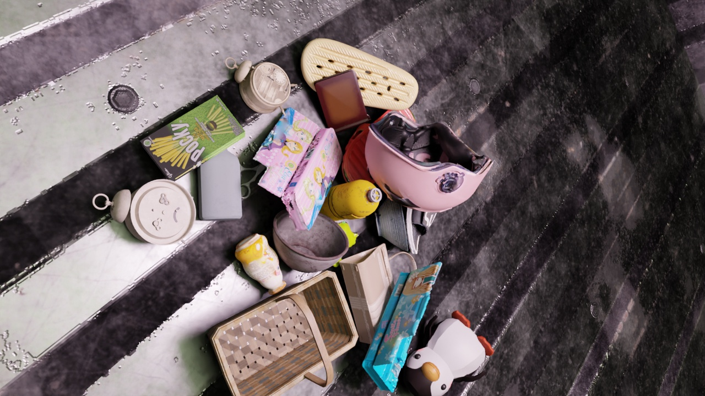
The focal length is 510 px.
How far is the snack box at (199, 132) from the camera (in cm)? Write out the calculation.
Opposite edges: (153, 161), (232, 113)
Actual size ≈ 15.4 cm
Apparent size = √((232 - 153)² + (161 - 113)²) = 92 px
Distance = focal length · actual size / apparent size = 510 · 15.4 / 92 = 85.4 cm
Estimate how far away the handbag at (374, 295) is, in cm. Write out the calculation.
Opposite edges: (411, 254), (359, 340)
Actual size ≈ 21.1 cm
Apparent size = √((411 - 359)² + (340 - 254)²) = 100 px
Distance = focal length · actual size / apparent size = 510 · 21.1 / 100 = 107.6 cm
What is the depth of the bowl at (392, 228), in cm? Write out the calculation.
Opposite edges: (386, 199), (408, 251)
Actual size ≈ 12.1 cm
Apparent size = √((408 - 386)² + (251 - 199)²) = 56 px
Distance = focal length · actual size / apparent size = 510 · 12.1 / 56 = 110.2 cm
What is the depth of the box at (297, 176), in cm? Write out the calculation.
Opposite edges: (334, 130), (290, 217)
Actual size ≈ 18.1 cm
Apparent size = √((334 - 290)² + (217 - 130)²) = 97 px
Distance = focal length · actual size / apparent size = 510 · 18.1 / 97 = 95.2 cm
